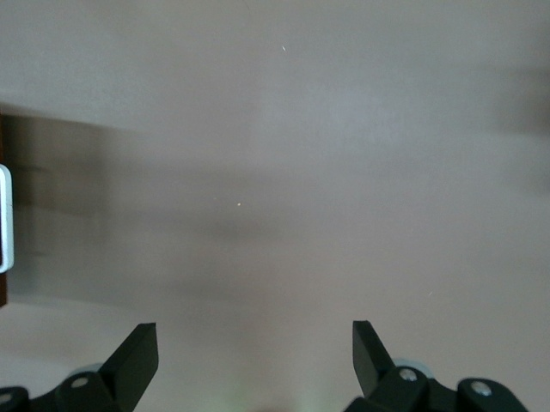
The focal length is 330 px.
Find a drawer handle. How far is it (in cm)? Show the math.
Pixel: (3, 220)
Edges: (7, 167), (7, 270)
Apparent span = 270 - 167 = 103 px
Physical span ≈ 15.7 cm
Distance = focal length × physical span / apparent span = 330 × 15.7 / 103 = 50.3 cm
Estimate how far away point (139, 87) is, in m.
0.573
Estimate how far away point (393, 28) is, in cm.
52.7
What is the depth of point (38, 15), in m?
0.560
